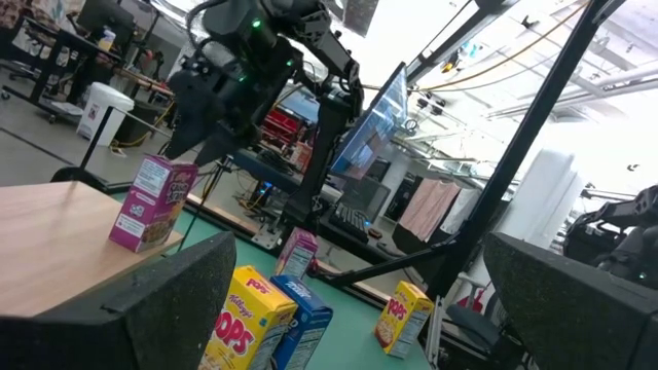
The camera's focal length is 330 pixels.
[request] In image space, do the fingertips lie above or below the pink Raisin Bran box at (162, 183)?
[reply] Below
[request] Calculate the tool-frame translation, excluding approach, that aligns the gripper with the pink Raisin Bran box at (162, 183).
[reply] Left 221 millimeters, then down 79 millimeters
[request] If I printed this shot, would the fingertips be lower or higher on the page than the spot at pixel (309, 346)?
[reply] Higher
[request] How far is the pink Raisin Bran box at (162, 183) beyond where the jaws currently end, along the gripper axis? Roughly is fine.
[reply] 291 millimeters
